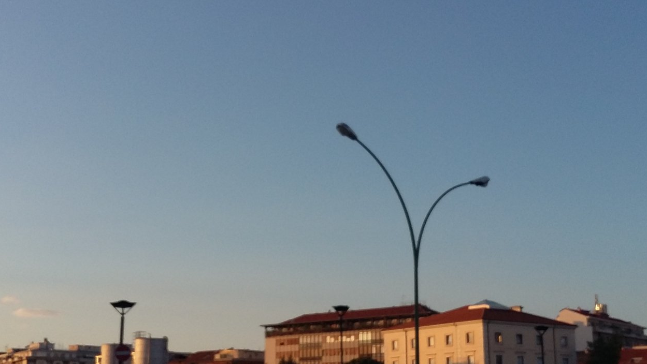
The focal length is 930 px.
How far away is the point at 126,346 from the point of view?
26.2 m

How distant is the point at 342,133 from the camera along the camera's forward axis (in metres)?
28.0

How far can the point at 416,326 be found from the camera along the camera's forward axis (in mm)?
30079

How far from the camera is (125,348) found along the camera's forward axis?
84.8 ft
